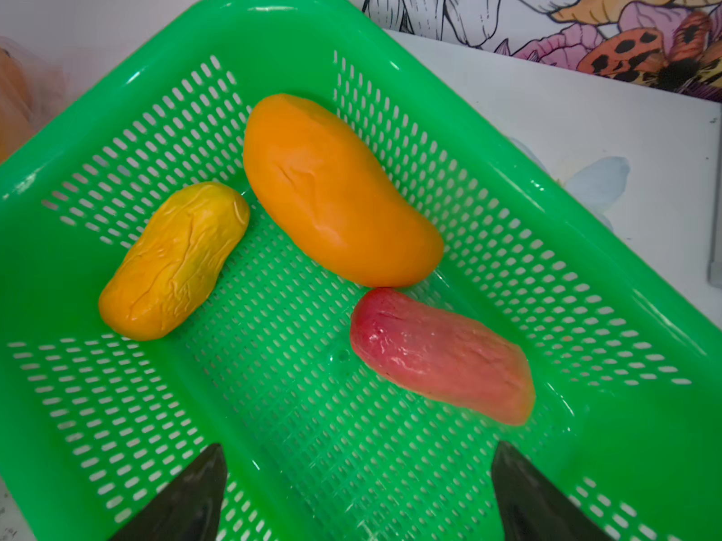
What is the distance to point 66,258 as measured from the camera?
18.6 cm

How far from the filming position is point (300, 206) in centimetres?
18.5

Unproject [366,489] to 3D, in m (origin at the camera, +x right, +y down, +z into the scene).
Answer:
(0.004, 0.141, 0.203)

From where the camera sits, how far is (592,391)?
185 millimetres

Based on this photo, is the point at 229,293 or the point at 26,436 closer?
the point at 26,436

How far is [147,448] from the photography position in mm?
168

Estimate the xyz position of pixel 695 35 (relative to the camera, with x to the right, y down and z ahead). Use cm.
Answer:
(23.7, -15.6, 22.5)

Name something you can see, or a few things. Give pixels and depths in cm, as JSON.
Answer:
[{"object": "red mango", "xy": [441, 356], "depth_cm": 17.2}, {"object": "smaller yellow mango", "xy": [173, 260], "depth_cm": 19.8}, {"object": "green basket", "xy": [664, 450], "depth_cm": 15.0}, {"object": "large orange mango", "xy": [335, 192], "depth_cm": 18.2}]

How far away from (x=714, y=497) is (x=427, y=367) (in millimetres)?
130

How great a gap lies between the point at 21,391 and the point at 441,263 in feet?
0.802

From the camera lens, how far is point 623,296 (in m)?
0.135

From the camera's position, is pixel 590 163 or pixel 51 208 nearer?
pixel 51 208

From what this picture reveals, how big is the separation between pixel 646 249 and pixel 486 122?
186mm

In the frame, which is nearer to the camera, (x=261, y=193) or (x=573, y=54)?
(x=261, y=193)

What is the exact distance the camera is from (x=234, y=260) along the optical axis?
0.788 ft

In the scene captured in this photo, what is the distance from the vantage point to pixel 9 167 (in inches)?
6.43

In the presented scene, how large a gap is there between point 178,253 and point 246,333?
7.1 cm

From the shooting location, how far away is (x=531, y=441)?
0.668 feet
